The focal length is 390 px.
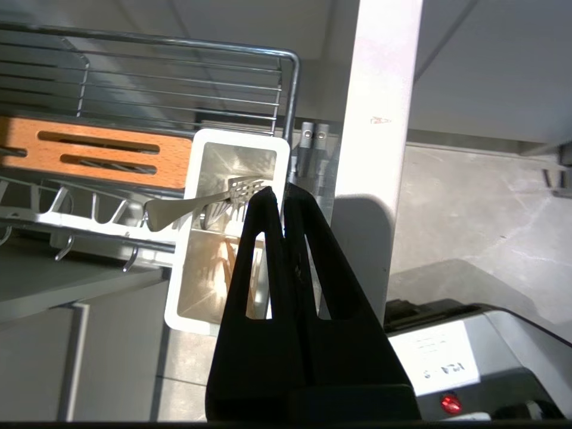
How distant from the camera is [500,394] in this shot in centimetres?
62.3

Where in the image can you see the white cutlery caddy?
(183, 250)

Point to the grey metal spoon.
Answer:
(177, 211)

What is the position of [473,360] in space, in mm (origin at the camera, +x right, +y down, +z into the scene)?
(288, 226, 627)

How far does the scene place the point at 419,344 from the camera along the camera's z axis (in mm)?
634

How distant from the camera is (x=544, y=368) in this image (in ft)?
1.953

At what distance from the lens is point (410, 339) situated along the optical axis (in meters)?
0.635

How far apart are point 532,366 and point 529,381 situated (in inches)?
1.32

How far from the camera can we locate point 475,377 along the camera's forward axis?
2.051ft

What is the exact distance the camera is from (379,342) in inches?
3.22

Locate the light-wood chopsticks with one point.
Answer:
(226, 265)

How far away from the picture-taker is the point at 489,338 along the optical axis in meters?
0.632

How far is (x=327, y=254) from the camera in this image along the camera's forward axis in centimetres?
11.0

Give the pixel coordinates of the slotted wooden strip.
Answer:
[105, 152]

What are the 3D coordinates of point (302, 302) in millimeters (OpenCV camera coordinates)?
(4, 21, 93)
